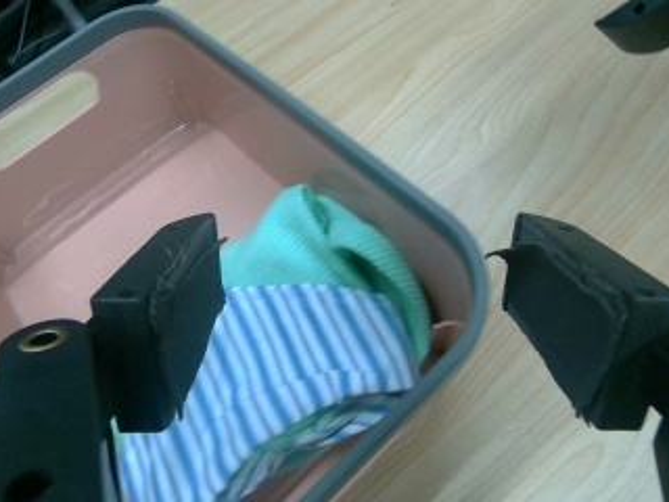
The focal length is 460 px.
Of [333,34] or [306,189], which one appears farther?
[333,34]

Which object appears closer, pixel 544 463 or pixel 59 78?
pixel 544 463

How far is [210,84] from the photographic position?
0.27m

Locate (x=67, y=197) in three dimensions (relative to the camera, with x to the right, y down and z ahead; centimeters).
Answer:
(-17.9, -3.6, 30.2)

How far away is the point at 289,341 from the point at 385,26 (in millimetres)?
263

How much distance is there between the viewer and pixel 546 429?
8.11 inches

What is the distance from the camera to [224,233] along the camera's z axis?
28.1 centimetres

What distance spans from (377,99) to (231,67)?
0.12 meters

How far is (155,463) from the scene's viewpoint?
194 mm

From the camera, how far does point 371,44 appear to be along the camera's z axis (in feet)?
1.12

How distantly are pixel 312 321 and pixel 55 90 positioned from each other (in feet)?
0.70

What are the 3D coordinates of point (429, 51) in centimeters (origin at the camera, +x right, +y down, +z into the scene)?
(6.9, -14.5, 32.9)

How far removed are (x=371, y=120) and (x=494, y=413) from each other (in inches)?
7.75

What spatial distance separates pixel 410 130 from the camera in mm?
298

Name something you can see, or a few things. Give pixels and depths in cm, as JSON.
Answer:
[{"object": "cloth", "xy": [308, 346], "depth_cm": 20.9}]

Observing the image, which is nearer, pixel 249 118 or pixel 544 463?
pixel 544 463

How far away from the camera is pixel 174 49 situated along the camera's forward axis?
0.890ft

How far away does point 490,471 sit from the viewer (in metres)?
0.20
